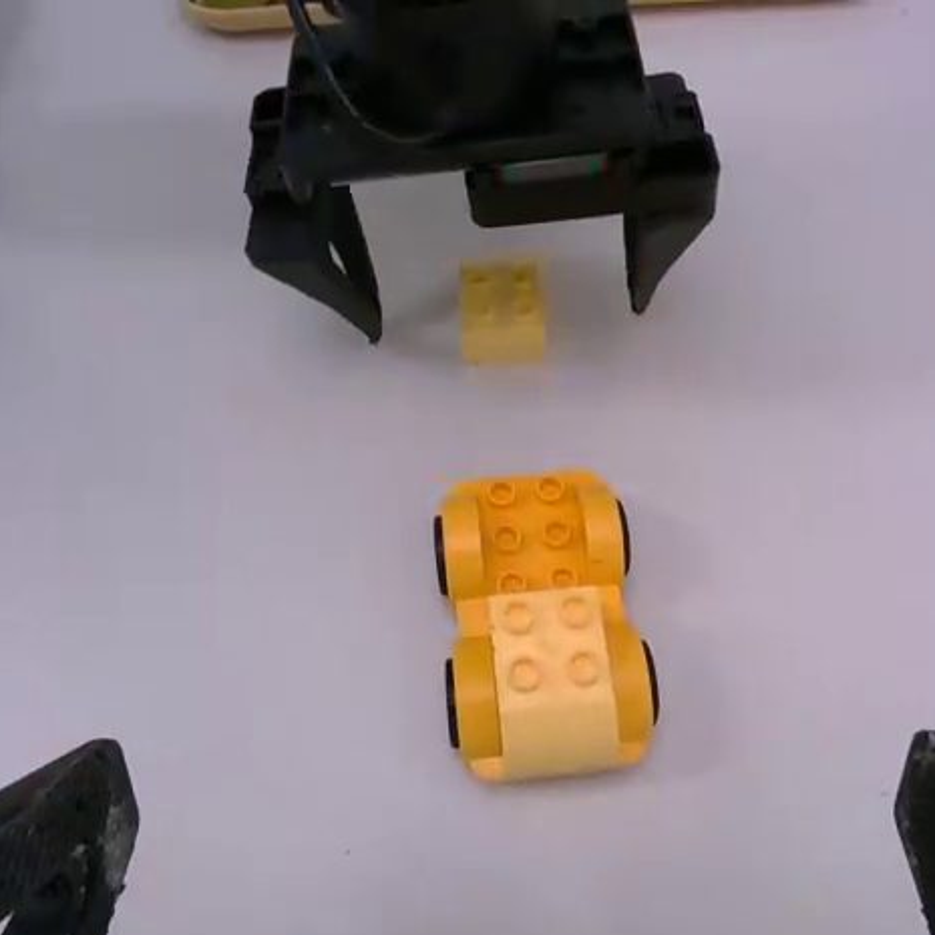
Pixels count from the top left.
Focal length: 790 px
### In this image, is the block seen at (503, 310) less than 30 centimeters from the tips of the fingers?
yes

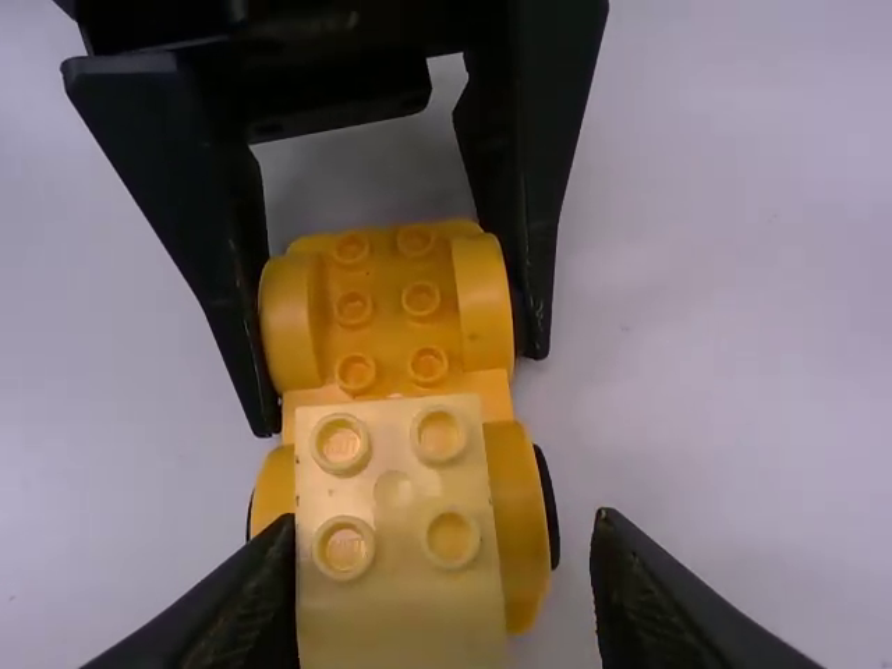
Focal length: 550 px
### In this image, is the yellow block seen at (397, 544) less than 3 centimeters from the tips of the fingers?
yes

